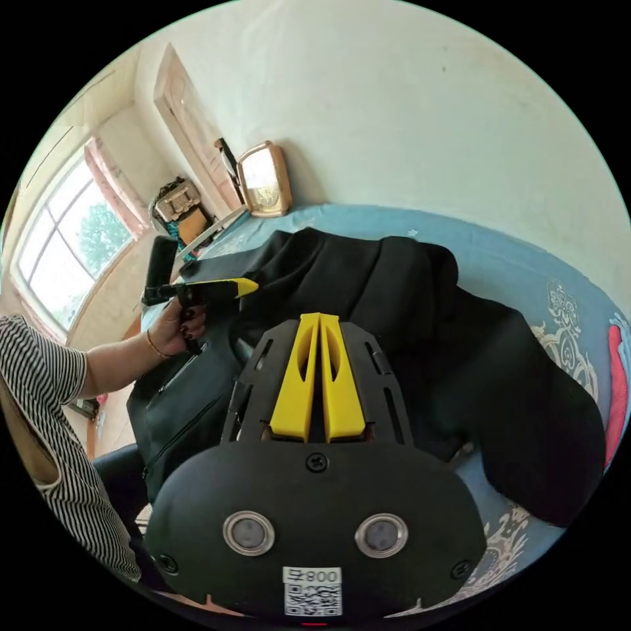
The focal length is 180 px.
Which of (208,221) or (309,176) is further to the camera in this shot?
(208,221)

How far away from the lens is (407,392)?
0.641 feet

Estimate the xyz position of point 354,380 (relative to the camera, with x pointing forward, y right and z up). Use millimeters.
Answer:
(77, 16, -26)

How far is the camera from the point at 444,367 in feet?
0.64

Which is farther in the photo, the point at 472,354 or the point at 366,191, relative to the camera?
the point at 366,191

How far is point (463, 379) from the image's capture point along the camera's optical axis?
175 mm

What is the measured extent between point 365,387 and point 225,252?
0.82m

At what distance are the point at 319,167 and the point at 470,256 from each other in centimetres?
62.0

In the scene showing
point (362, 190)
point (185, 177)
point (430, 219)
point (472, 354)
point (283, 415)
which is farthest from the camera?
point (185, 177)

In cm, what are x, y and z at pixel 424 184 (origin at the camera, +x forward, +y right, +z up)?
(37.2, 29.5, 37.5)

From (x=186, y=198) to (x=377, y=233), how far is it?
2.31m

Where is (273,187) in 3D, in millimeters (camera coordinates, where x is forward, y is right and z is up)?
(708, -202, 615)

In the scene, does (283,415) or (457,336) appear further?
(457,336)

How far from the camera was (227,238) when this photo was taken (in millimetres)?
829

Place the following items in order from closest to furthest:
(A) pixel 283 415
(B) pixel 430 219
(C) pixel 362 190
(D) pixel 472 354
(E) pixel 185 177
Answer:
(A) pixel 283 415 → (D) pixel 472 354 → (B) pixel 430 219 → (C) pixel 362 190 → (E) pixel 185 177

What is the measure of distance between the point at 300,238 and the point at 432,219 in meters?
0.35

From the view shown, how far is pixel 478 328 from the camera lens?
7.91 inches

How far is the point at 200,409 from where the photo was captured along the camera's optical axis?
26.2cm

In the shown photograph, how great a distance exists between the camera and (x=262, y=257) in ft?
1.51

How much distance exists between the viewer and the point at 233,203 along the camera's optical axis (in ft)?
5.21

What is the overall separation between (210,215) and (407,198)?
238.4 centimetres

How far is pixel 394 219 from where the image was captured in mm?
440

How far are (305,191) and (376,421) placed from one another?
888 mm
